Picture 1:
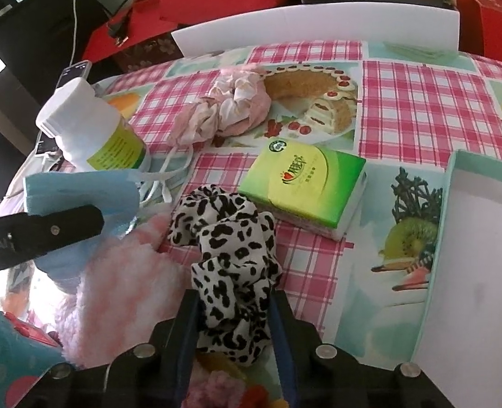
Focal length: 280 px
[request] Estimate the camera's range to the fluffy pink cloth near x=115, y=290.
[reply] 122 mm
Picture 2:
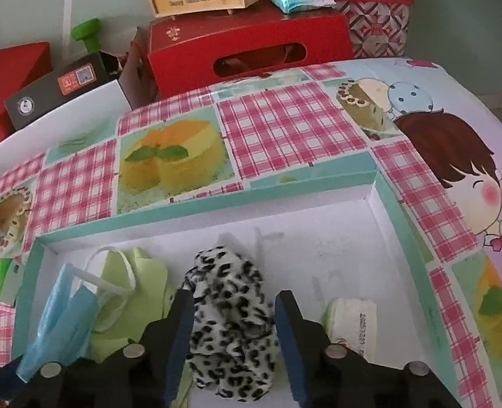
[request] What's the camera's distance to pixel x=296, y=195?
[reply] 202 mm
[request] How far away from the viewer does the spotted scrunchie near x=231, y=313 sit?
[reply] 136 mm
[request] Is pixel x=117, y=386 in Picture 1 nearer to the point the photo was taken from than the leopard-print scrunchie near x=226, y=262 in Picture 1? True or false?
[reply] True
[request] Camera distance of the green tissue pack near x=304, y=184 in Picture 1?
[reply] 149 mm
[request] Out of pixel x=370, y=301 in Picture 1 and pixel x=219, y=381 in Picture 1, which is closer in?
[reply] Pixel x=219, y=381 in Picture 1
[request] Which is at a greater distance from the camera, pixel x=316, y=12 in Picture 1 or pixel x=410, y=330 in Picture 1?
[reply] Pixel x=316, y=12 in Picture 1
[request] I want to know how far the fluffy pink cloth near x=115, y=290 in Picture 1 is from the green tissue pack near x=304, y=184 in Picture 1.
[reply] 110 mm
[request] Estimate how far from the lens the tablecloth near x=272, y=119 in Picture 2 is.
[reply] 281 mm
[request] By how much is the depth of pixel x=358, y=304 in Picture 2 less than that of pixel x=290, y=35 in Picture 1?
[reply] 192 mm
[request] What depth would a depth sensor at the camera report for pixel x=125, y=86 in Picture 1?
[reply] 366 mm
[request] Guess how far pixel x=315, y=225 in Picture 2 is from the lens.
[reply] 202 mm
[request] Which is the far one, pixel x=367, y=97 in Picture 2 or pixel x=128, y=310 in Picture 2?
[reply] Pixel x=367, y=97 in Picture 2
